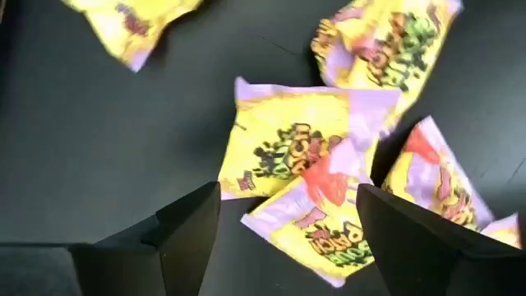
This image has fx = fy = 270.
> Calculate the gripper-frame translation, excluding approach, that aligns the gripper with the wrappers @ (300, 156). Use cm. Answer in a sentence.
Relative to where the gripper currently aims, the wrappers @ (300, 156) lie 0.7 cm to the right and 0.7 cm up.
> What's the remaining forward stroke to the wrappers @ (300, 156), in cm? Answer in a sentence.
The approach-axis offset between the TCP and the wrappers @ (300, 156) is 2.7 cm.
